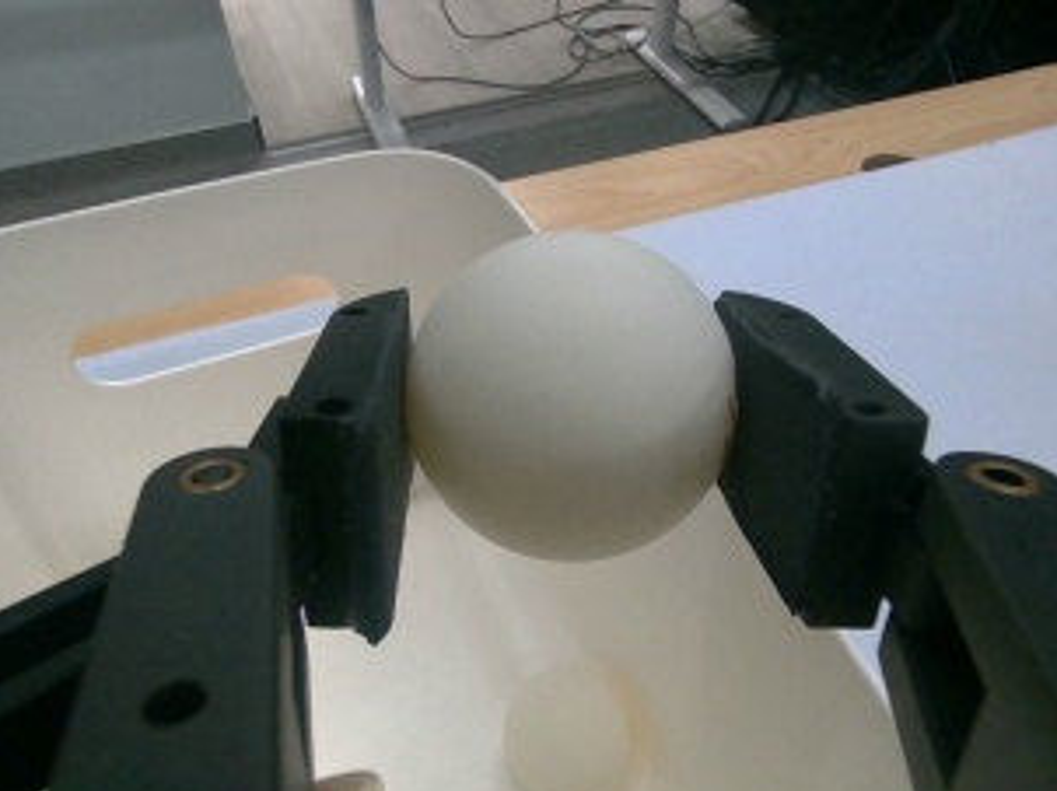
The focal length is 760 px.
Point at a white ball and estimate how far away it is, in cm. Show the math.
Pixel: (568, 726)
Edge pixels: (505, 735), (631, 735)
Apparent span = 631 - 505 = 126 px
Real span ≈ 4.1 cm
Depth = focal length * real span / apparent span = 760 * 4.1 / 126 = 24.7 cm
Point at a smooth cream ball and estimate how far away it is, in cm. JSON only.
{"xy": [568, 376], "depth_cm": 9.2}
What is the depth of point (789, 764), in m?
0.155
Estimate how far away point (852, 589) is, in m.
0.085
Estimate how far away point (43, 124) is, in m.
1.627
